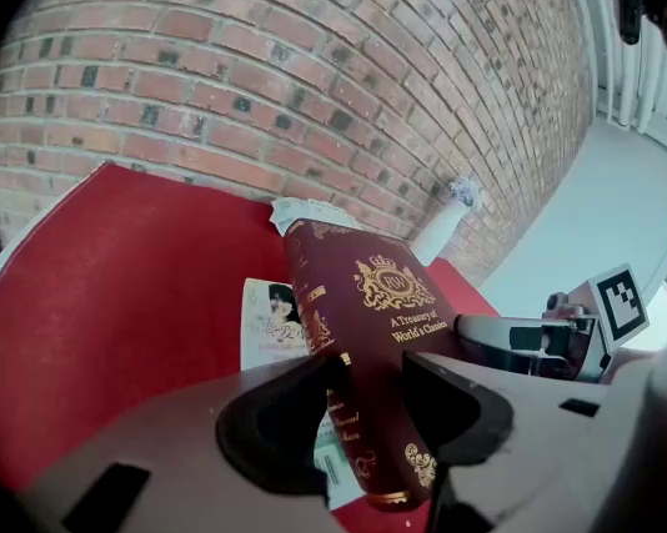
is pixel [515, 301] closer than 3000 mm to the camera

yep

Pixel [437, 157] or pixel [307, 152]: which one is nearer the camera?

pixel [307, 152]

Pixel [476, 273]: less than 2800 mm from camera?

yep

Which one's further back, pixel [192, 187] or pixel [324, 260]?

pixel [192, 187]

